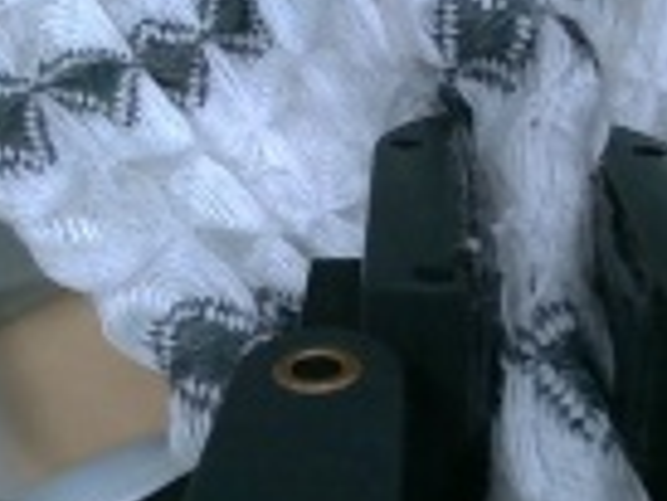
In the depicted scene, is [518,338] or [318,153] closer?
[518,338]

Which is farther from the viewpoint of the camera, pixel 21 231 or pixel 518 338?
pixel 21 231

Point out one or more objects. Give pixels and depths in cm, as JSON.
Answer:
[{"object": "bunched white cloth", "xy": [499, 80], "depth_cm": 10.2}]

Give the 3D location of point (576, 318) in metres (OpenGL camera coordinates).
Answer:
(0.021, -0.006, -0.092)

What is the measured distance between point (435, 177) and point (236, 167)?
27 mm

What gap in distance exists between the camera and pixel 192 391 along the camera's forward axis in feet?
0.339

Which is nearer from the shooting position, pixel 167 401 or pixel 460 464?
pixel 460 464

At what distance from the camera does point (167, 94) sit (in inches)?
4.56

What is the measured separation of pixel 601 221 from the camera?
93mm

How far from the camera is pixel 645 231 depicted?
85 mm

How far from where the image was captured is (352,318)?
88mm

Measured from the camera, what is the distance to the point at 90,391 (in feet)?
0.365

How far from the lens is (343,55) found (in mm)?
114

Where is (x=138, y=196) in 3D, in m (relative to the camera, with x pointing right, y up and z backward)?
(-0.020, 0.006, -0.112)

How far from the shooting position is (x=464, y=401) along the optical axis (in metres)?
0.080

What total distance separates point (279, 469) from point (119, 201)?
5.4cm

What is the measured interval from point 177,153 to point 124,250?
0.039 ft
